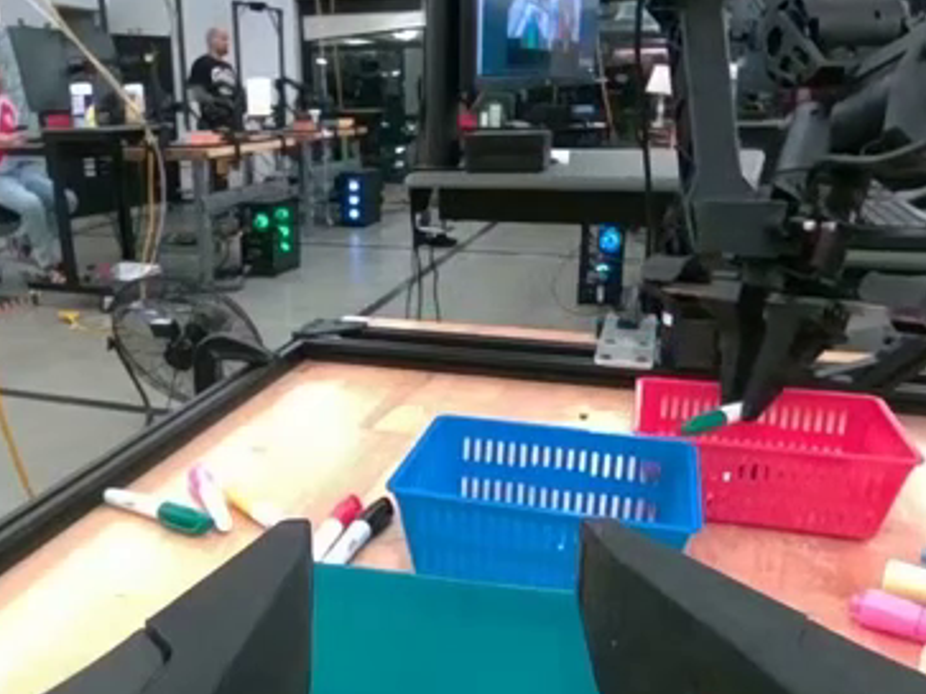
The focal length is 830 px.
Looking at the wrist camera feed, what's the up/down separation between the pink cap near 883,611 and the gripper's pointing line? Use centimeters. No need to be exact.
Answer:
17 down
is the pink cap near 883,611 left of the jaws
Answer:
no
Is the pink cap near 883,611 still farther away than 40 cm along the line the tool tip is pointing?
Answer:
no
